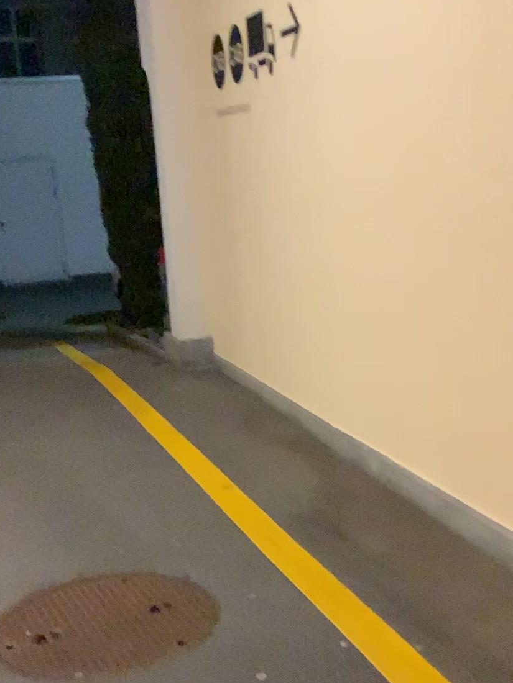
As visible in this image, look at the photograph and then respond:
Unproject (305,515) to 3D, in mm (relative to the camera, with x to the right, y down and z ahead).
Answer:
(203, 722, 4057)

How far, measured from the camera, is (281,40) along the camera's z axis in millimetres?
5059

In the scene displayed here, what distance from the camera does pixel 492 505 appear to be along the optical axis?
358cm

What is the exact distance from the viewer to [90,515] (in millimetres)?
4222

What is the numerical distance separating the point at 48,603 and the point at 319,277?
223 centimetres

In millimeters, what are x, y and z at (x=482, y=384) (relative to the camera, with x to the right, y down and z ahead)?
(807, 156, 3525)

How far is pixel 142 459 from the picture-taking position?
4.92 m

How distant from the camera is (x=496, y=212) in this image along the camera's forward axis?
330 centimetres

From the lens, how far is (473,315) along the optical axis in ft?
11.6

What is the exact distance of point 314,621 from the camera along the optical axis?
3114 mm

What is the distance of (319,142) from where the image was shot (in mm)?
4744

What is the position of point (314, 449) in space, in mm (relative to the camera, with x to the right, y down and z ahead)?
(293, 547, 4940)

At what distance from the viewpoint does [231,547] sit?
3.79 m
